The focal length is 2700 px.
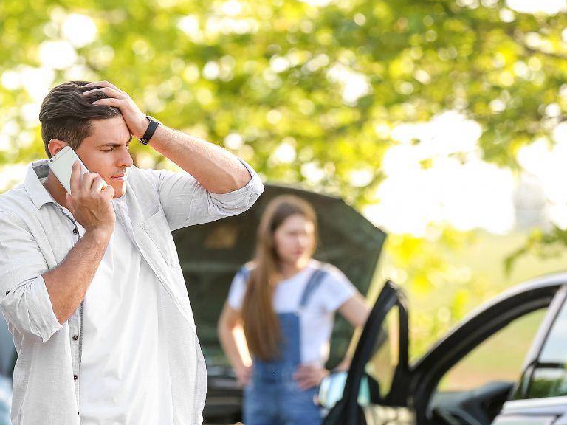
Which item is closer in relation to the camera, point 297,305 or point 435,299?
point 297,305

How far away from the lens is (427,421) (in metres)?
10.7

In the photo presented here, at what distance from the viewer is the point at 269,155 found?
71.9 ft

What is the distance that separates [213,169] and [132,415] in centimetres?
67

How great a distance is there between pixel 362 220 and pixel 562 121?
5321 millimetres

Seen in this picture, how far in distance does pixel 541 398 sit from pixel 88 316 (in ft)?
10.8

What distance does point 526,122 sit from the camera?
1699 cm

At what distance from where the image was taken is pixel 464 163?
1769 centimetres

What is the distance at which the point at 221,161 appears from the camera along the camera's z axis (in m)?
6.52

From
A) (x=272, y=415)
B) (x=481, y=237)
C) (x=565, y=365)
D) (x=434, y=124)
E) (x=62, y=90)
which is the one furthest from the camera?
(x=481, y=237)

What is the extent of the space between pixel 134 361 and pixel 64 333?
0.89 ft

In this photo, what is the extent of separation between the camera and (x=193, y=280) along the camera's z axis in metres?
13.3

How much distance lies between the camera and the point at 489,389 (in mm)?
11104

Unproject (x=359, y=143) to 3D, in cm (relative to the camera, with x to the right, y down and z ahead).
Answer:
(62, -56, 2212)

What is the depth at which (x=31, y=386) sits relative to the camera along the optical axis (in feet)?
20.1

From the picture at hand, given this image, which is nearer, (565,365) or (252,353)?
(565,365)

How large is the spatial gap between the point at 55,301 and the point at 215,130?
53.9 ft

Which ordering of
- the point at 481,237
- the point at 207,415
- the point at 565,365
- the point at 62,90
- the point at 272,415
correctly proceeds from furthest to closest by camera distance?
the point at 481,237, the point at 207,415, the point at 272,415, the point at 565,365, the point at 62,90

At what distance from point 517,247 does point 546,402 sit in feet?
26.2

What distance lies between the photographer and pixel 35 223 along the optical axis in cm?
623

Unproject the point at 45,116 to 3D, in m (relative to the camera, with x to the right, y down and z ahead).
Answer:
(-0.55, -0.22, 6.27)

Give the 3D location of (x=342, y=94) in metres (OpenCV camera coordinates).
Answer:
(0.43, -0.87, 19.75)

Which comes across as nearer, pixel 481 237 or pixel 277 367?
pixel 277 367
